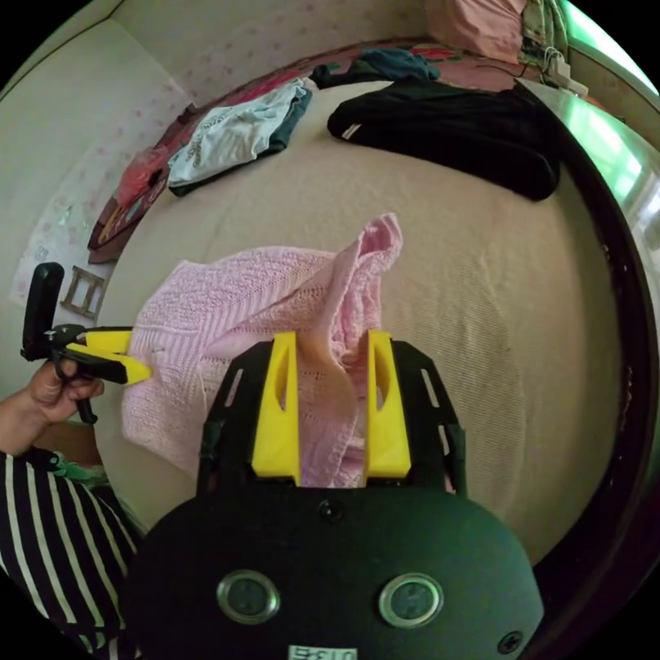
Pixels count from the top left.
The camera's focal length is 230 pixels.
Question: Relative to the camera, is pixel [528, 354] nearer than pixel [297, 170]?
Answer: yes

Question: Can you tell me which is farther away, pixel [159, 248] or pixel [353, 178]?
Answer: pixel [159, 248]

Question: In this picture, how far from the camera is pixel [315, 145]? Roughly is fine.
Answer: approximately 26 cm

